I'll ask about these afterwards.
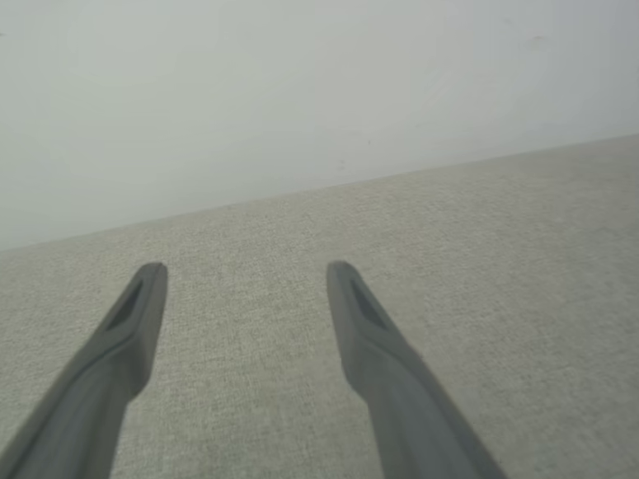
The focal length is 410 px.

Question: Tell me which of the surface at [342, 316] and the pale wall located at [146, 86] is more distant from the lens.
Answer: Farther: the pale wall located at [146, 86]

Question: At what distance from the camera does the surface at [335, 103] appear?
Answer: It's roughly 522 millimeters from the lens.

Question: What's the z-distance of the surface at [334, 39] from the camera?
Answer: Somewhere near 484 millimeters.

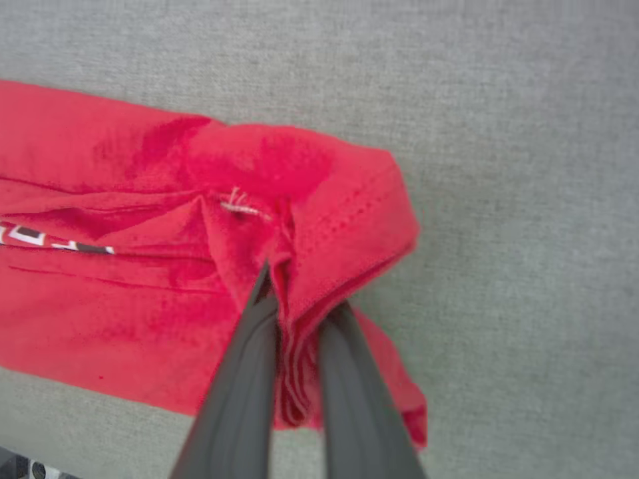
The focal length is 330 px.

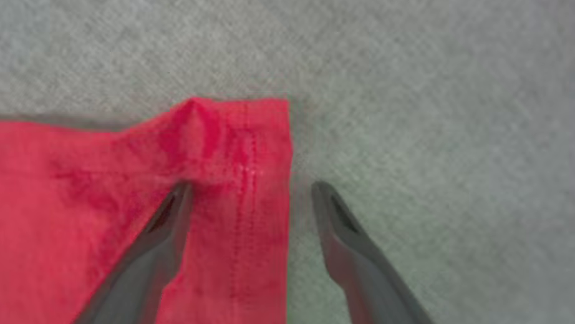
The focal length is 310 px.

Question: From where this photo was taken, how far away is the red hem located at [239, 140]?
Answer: 89 millimeters.

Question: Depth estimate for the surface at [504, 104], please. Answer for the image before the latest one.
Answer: Its depth is about 130 millimeters.

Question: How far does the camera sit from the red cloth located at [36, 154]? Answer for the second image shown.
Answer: About 139 millimeters from the camera.

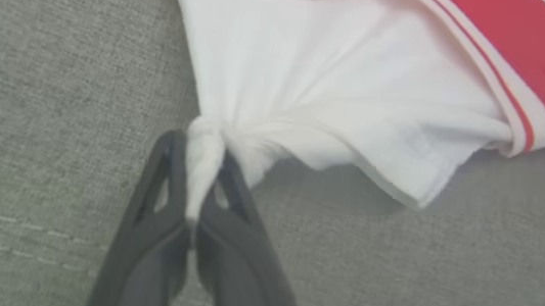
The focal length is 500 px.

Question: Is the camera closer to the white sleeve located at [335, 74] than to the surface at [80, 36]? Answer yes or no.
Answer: No

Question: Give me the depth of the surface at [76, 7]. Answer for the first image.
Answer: Maybe 384 millimeters.

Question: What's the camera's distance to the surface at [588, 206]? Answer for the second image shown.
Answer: About 130 millimeters from the camera.

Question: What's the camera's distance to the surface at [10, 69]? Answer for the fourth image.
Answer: Close to 122 millimeters.

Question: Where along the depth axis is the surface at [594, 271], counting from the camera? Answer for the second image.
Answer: About 130 millimeters from the camera.

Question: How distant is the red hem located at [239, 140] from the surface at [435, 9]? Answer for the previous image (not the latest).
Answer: That's roughly 71 millimeters.

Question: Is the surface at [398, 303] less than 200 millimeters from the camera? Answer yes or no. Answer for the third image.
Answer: Yes

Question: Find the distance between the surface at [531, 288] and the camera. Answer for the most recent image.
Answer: 200 millimeters or so.

